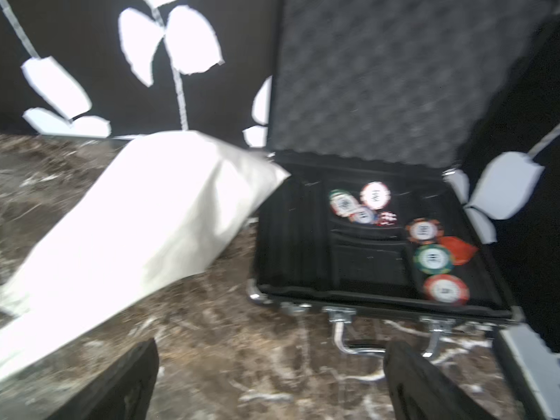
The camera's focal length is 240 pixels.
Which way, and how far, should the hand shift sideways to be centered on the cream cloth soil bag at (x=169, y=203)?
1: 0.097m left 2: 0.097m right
1
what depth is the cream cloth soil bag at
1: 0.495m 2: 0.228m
2
